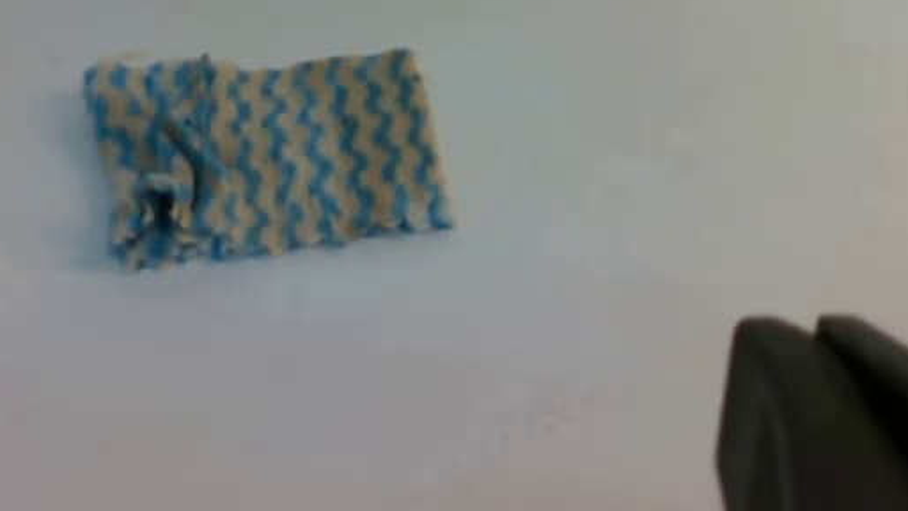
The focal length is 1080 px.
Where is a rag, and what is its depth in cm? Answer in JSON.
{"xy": [261, 153], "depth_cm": 40.5}
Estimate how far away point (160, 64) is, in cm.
44.4
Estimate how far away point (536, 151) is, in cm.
40.5
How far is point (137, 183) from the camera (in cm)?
37.7
